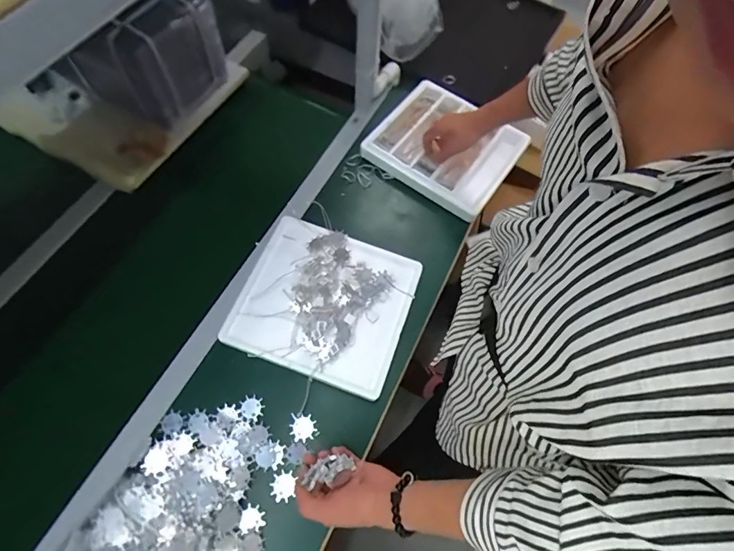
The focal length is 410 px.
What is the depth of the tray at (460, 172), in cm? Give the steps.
Opposite edges: (387, 115), (500, 184)
Actual size: about 27.6 cm
Apparent size = sqrt((500 - 387)^2 + (184 - 115)^2) = 132 px
Depth = focal length * actual size / apparent size = 410 * 27.6 / 132 = 85.7 cm
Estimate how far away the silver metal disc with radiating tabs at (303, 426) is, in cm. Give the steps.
Opposite edges: (302, 413), (302, 443)
Actual size: about 4.4 cm
Apparent size = 443 - 413 = 30 px
Depth = focal length * actual size / apparent size = 410 * 4.4 / 30 = 60.1 cm
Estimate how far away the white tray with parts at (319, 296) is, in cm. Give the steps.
Opposite edges: (248, 277), (400, 335)
Actual size: about 27.2 cm
Apparent size = sqrt((400 - 248)^2 + (335 - 277)^2) = 163 px
Depth = focal length * actual size / apparent size = 410 * 27.2 / 163 = 68.4 cm
